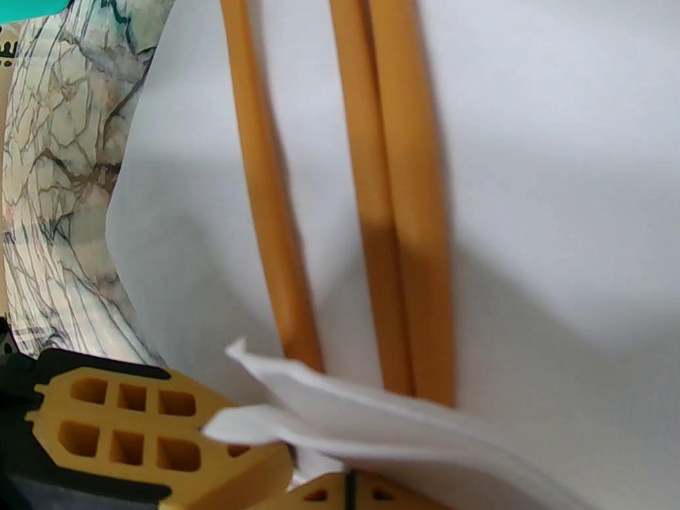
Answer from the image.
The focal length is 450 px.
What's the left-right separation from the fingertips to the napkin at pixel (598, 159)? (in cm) Right by 3.5cm
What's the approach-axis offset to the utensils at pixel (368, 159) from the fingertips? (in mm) Around 20mm
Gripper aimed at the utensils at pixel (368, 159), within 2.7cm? No
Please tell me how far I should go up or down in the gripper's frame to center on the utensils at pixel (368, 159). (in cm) Up by 6.0cm
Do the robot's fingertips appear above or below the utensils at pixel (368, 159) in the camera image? Below
